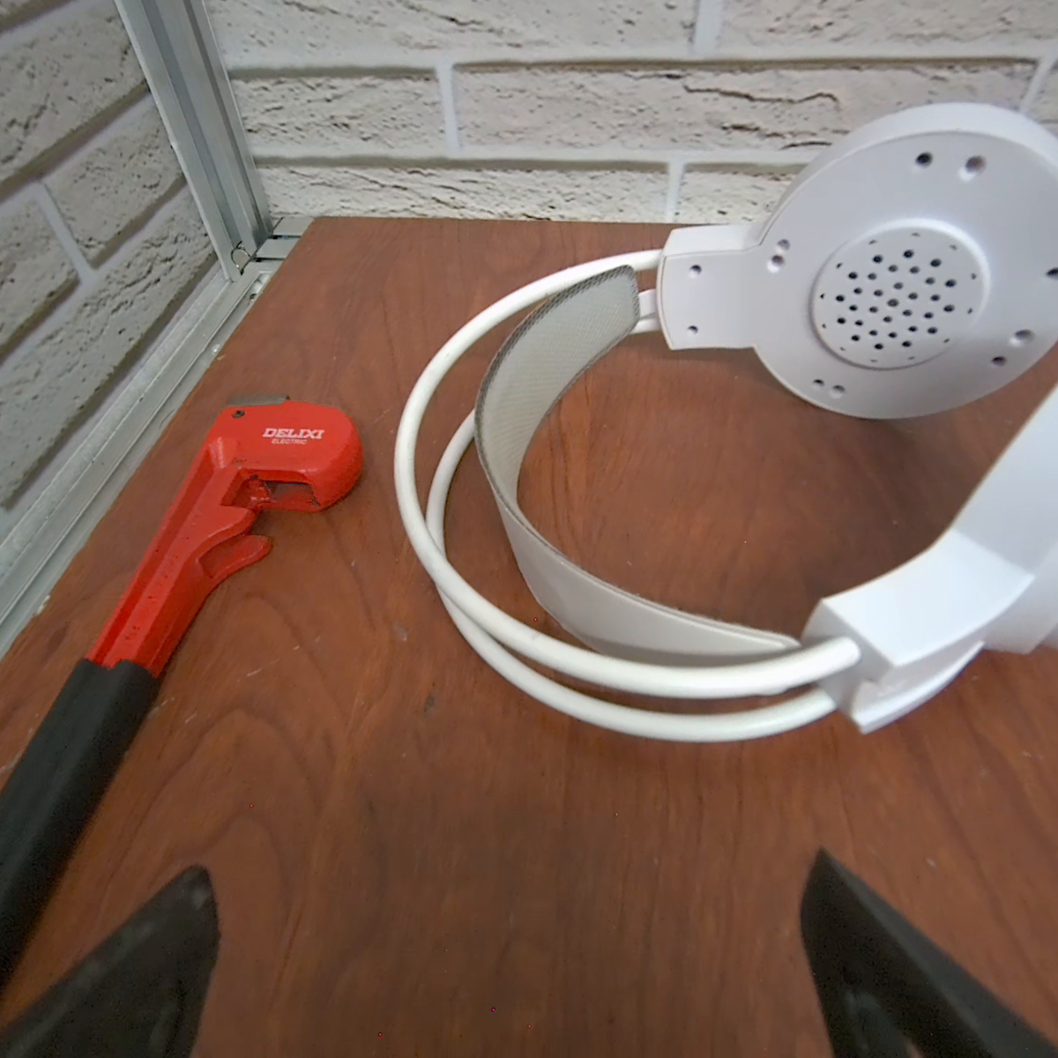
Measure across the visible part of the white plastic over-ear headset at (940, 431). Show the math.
Physical size ≈ 14.9 cm
Edge pixels: (813, 162), (1040, 643)
Size in pixels = √((1040 - 813)² + (643 - 162)²) = 532 px
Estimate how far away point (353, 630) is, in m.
0.194
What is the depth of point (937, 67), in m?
0.322
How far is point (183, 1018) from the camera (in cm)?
7.8
